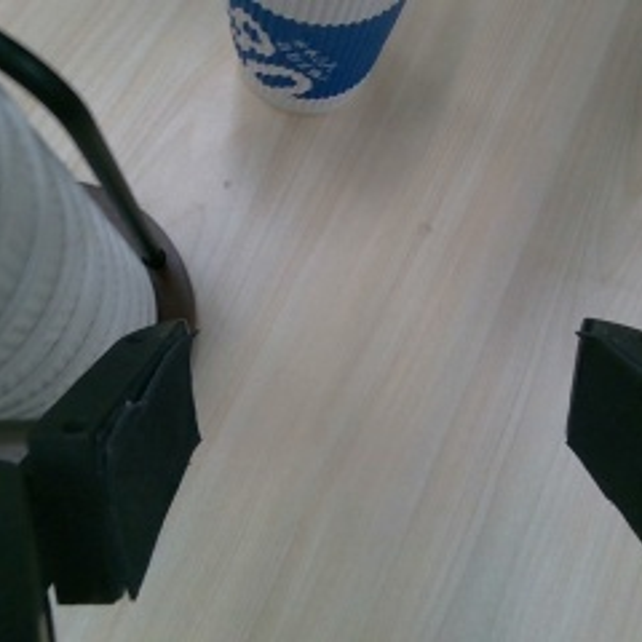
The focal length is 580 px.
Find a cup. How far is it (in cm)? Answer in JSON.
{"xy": [308, 41], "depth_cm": 19.5}
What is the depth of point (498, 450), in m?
0.24
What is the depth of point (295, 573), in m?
0.22
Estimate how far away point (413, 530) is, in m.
0.23
